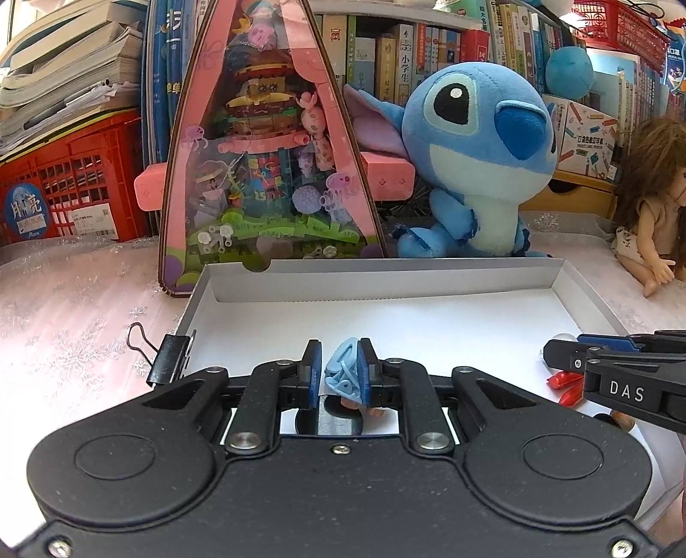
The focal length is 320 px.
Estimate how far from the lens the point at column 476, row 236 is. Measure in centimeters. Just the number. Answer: 23.8
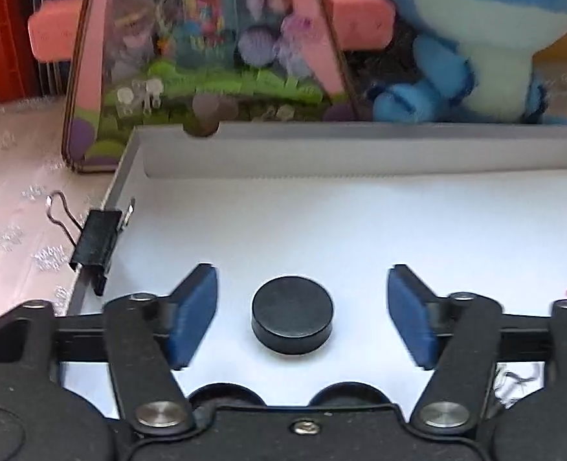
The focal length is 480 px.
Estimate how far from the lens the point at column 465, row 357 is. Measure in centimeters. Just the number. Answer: 7.8
